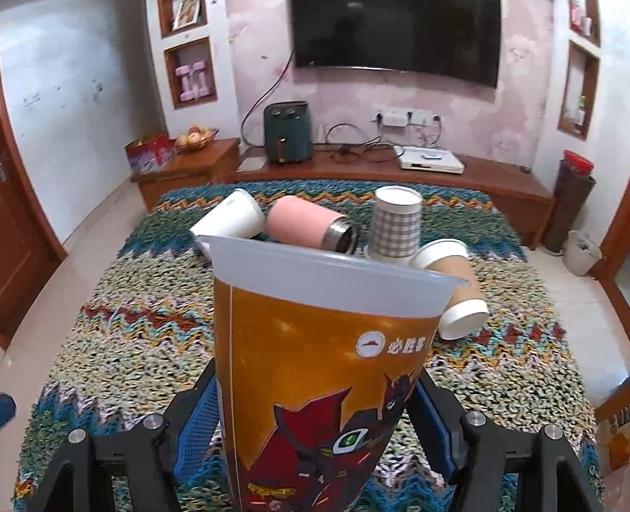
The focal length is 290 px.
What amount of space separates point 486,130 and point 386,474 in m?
1.751

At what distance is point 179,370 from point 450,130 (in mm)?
1678

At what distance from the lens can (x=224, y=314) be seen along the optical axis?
2.53 inches

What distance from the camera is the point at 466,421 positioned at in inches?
2.49

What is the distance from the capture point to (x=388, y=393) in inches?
2.41

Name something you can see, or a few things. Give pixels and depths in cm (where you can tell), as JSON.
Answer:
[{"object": "orange plastic cup", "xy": [320, 376], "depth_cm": 5.6}, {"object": "brown paper cup", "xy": [457, 287]}]

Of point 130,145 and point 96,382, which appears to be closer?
point 96,382

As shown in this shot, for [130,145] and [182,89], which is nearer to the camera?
[130,145]

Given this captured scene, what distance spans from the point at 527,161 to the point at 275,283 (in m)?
1.985

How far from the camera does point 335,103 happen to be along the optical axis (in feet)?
4.610

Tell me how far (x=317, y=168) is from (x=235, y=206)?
1.010 m

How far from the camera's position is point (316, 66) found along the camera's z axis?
1.239 meters

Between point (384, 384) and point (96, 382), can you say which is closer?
point (384, 384)

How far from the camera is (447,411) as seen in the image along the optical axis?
0.070m

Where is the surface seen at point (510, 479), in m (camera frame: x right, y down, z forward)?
(0.167, 0.182, 0.146)

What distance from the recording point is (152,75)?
2.261m

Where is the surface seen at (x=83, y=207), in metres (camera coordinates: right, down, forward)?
(-1.868, -0.452, 1.777)

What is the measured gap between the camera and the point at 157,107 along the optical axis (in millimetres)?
2505
